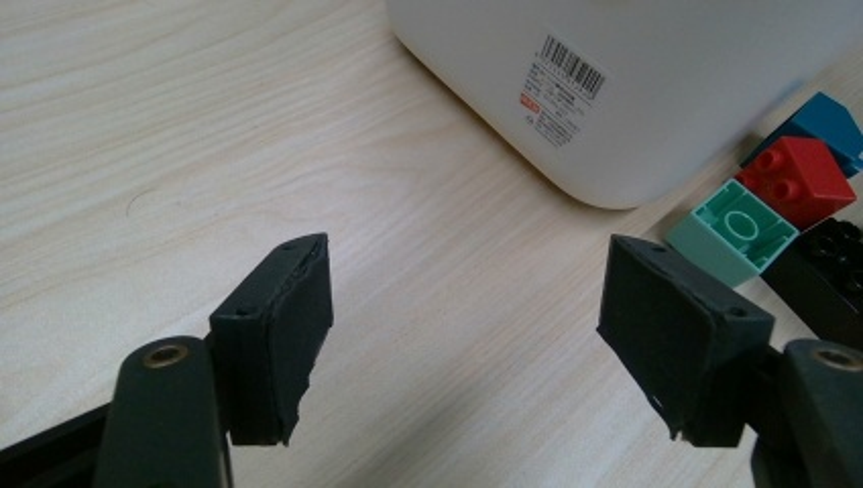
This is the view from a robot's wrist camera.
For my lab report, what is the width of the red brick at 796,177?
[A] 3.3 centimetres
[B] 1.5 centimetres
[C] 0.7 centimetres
A
